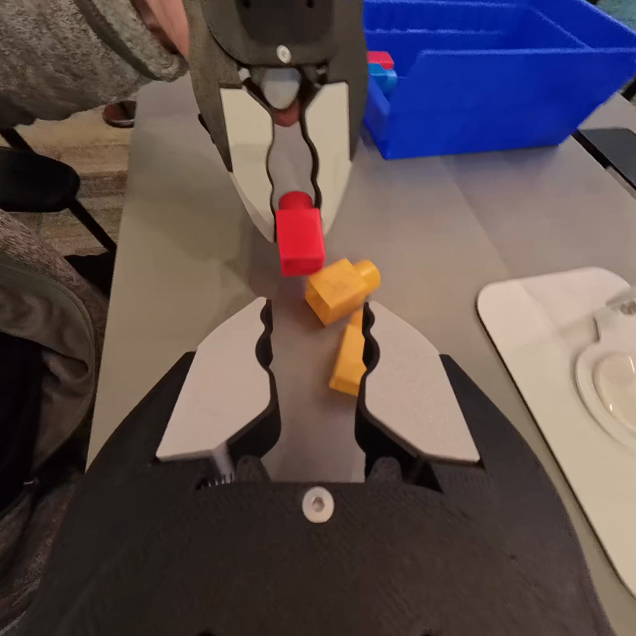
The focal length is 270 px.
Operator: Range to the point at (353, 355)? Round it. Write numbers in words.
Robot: eighteen centimetres
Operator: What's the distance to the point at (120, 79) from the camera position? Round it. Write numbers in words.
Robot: twenty-one centimetres
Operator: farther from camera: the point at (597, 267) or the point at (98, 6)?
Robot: the point at (597, 267)
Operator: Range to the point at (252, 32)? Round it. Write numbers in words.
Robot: thirteen centimetres
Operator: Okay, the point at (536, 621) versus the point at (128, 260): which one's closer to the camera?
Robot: the point at (536, 621)
